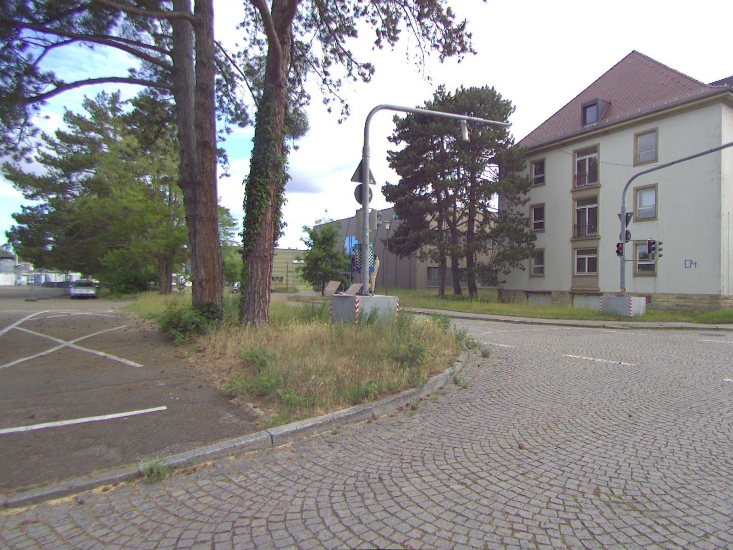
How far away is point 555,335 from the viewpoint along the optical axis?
12.3m

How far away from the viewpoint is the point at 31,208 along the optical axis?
37196mm

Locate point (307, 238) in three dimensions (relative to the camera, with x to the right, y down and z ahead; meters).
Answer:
(-5.39, -3.24, 41.55)

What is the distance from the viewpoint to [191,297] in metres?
10.9

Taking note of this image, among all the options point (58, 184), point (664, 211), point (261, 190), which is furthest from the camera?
point (58, 184)

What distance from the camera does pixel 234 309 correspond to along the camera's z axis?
42.0 ft

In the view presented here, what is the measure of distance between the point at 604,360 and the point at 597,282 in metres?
25.2

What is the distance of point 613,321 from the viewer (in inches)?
715

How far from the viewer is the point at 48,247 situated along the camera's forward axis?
3761 centimetres

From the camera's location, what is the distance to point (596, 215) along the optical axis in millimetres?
31082

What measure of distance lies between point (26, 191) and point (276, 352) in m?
45.3

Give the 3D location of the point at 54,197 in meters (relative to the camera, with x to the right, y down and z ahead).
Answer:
(-25.02, -5.96, 37.46)

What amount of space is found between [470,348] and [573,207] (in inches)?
1068

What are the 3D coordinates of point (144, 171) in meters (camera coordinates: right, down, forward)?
(-20.75, -9.37, 43.38)

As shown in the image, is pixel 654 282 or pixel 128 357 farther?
pixel 654 282

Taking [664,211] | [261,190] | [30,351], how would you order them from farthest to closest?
[664,211]
[261,190]
[30,351]

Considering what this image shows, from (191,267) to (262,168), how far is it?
9.25ft

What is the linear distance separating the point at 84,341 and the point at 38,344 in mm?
754

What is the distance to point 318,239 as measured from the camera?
134ft

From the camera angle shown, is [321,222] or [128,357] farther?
[321,222]

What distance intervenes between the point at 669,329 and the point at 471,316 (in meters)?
7.55

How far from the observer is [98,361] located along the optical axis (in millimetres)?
7534
